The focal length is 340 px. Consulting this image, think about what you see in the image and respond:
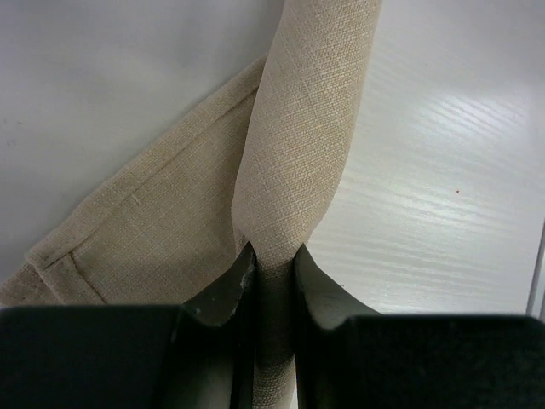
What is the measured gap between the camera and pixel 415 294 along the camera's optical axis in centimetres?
19.8

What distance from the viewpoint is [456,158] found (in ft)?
0.673

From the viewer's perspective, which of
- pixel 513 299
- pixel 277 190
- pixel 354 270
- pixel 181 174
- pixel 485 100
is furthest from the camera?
pixel 513 299

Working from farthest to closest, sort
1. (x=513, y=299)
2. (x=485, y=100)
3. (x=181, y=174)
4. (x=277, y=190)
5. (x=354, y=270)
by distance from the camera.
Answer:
(x=513, y=299) > (x=485, y=100) > (x=354, y=270) > (x=181, y=174) > (x=277, y=190)

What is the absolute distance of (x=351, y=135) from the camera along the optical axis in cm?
12.9

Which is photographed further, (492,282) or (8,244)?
(492,282)

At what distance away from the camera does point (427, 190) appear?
7.78 inches

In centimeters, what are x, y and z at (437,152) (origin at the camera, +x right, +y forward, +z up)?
(9.6, 19.9, 3.2)

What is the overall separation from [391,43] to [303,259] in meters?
0.135

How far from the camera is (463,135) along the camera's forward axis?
207 mm

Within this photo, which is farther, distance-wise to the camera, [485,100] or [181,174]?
[485,100]

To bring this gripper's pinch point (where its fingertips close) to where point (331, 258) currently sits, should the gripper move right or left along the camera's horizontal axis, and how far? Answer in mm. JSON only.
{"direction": "right", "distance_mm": 30}

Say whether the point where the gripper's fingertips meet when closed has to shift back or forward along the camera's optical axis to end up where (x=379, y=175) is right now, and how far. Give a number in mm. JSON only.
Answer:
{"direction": "forward", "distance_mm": 34}

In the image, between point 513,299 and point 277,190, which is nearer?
point 277,190

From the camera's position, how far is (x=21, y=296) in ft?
0.400

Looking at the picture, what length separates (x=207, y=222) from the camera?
0.148 m

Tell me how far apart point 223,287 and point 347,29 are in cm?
9.8

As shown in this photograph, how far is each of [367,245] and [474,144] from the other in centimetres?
10.2

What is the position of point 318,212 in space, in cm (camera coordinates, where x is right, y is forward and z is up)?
(1.6, 12.6, -0.2)

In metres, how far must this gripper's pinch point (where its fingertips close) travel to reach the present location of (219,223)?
0.027

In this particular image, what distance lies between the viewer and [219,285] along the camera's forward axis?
0.316 feet

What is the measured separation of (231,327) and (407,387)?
0.115ft

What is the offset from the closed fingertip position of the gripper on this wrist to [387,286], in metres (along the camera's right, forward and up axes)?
(0.064, 0.040, -0.027)

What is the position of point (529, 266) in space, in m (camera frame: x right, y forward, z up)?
(0.182, 0.239, -0.044)

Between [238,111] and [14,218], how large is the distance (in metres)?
0.096

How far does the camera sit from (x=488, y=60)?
0.212 m

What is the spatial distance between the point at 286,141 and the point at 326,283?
0.051 m
